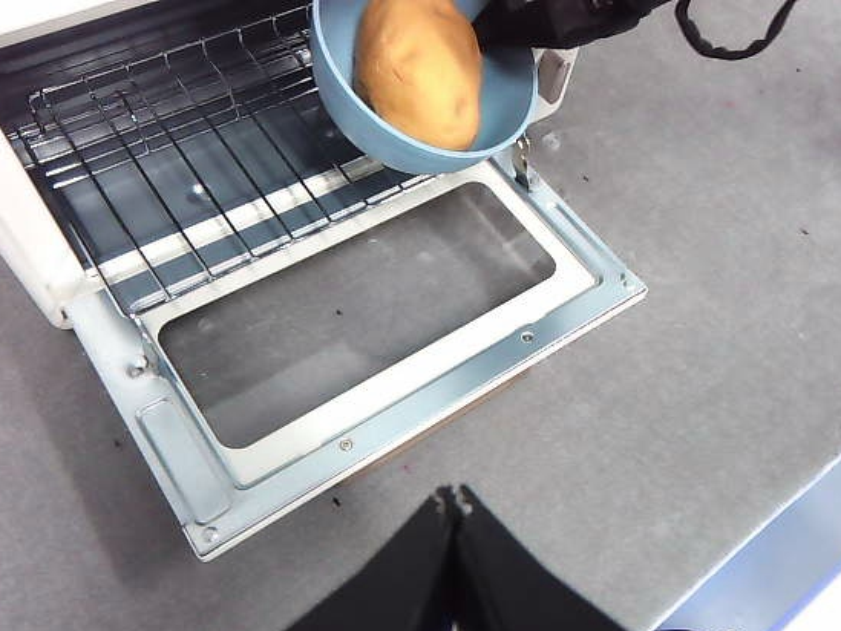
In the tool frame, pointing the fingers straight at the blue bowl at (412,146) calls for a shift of 0.021 m left and 0.053 m up.
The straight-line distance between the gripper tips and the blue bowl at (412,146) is 0.260 m.
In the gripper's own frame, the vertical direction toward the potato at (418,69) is up.
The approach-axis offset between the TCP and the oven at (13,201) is 0.203 m.
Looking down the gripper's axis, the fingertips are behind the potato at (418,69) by 0.267 m.
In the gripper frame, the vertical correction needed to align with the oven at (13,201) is 0.033 m up.
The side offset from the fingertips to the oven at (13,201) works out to 0.191 m left.
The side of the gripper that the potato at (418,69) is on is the left.
